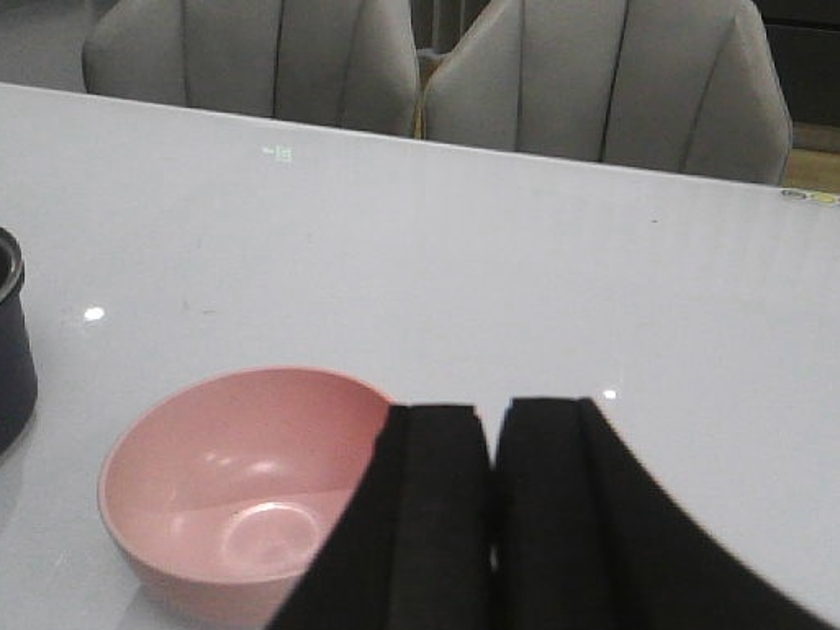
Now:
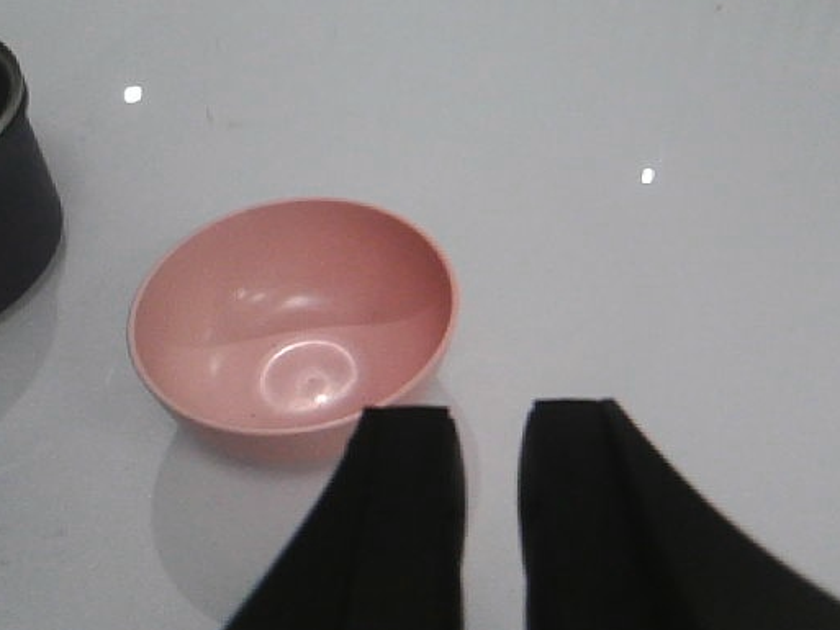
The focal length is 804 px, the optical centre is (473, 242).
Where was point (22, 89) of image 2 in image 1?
[20, 270]
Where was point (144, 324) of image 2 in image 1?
[116, 479]
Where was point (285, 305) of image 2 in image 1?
[251, 469]
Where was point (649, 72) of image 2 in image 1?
[595, 273]
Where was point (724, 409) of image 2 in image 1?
hidden
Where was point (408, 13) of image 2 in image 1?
[377, 222]
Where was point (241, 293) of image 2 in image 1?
[209, 456]
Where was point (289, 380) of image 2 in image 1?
[250, 544]
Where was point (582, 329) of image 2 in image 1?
hidden
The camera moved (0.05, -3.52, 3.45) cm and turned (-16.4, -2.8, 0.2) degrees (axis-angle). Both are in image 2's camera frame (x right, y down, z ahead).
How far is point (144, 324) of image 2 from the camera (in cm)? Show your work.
In image 1: (116, 479)
Lens distortion: small
Without the rotation = (116, 479) rotated by (16.4, 2.8, -0.2) degrees = (176, 241)
Parallax in y = 241 - 324 = -83 px
Pixels from centre = 241 - 242 = -1 px
Depth = (focal length × move down - pixels from centre × move ahead) / parallax = (804 × (-3.52) - (-1) × 3.45) / (-83) = (-2830.08 - (-3.45)) / (-83) = -2826.63 / (-83) = 34.1 cm
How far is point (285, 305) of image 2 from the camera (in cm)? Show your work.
In image 1: (251, 469)
Lens distortion: small
Without the rotation = (251, 469) rotated by (16.4, 2.8, -0.2) degrees = (301, 232)
Parallax in y = 232 - 305 = -73 px
Pixels from centre = 232 - 242 = -10 px
Depth = (focal length × move down - pixels from centre × move ahead) / parallax = (804 × (-3.52) - (-10) × 3.45) / (-73) = (-2830.08 - (-34.5)) / (-73) = -2795.58 / (-73) = 38.3 cm
